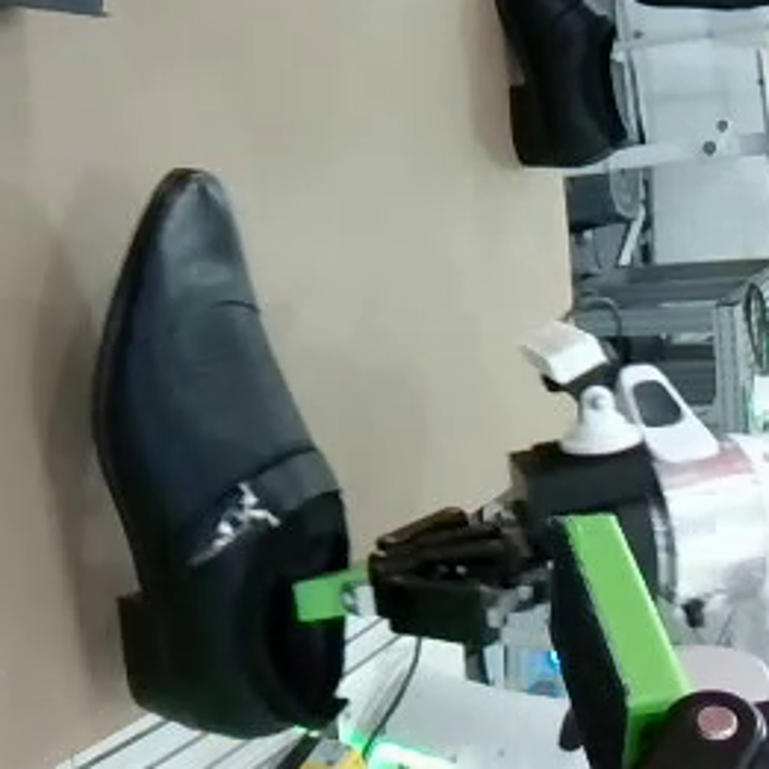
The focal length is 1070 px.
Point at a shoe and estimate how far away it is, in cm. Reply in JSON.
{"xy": [222, 484], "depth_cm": 46.8}
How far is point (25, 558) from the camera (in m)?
0.496
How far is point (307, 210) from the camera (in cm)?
69.3
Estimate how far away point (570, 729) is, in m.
0.861
